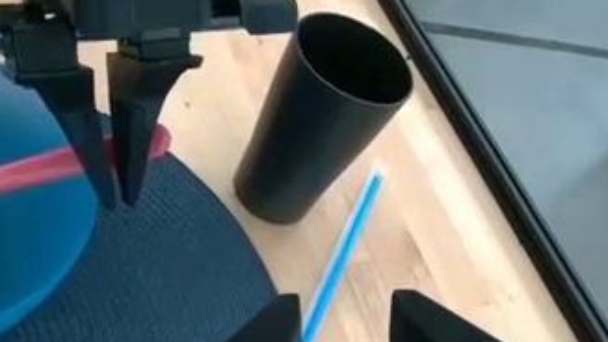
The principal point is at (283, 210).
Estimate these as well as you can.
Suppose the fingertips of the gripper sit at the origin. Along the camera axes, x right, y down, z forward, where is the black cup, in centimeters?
(1.8, -8.0, 20.9)
